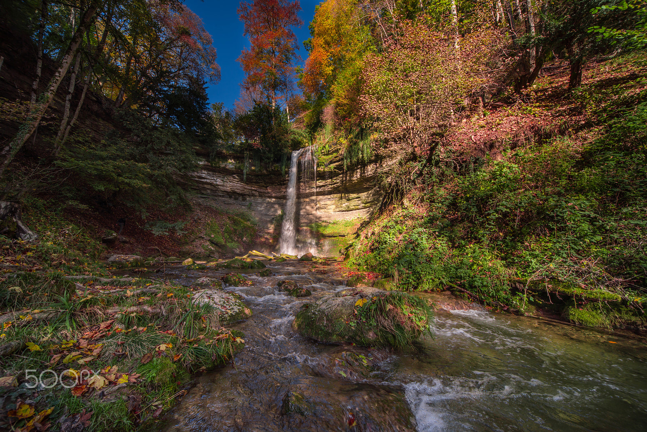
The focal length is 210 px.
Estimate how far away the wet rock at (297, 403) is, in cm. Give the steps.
Edge pixels: (282, 405), (312, 405)
True span ≈ 29.2 cm
Span in pixels = 312 − 282 = 30 px
Depth = focal length × true span / span in pixels = 210 × 29.2 / 30 = 204.4 cm
